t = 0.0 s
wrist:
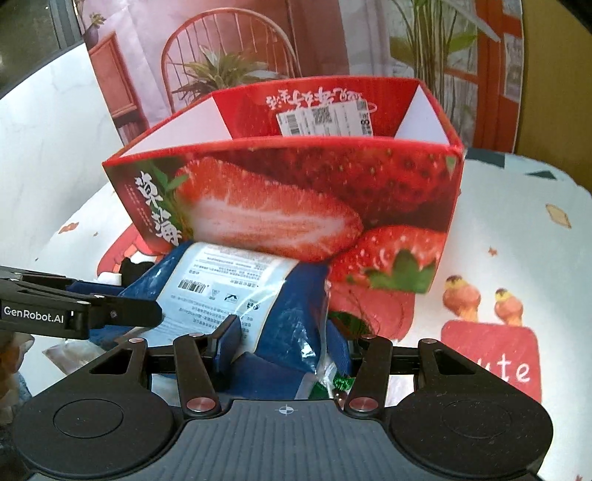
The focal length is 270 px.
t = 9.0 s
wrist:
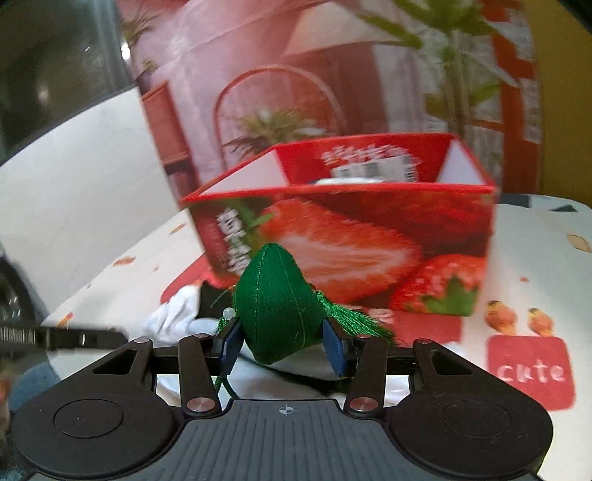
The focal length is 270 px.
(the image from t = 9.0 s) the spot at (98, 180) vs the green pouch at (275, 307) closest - The green pouch at (275, 307)
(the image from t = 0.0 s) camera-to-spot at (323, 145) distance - 14.5 cm
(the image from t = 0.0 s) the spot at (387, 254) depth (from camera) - 18.7 cm
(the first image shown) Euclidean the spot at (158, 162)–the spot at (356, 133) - 25.6 cm
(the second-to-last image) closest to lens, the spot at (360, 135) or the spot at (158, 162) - The spot at (158, 162)
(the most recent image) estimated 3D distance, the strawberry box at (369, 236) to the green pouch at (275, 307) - 12.7 cm
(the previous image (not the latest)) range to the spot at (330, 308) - 21.7 cm
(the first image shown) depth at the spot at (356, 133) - 33.4 cm
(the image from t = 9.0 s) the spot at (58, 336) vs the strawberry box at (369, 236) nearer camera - The spot at (58, 336)
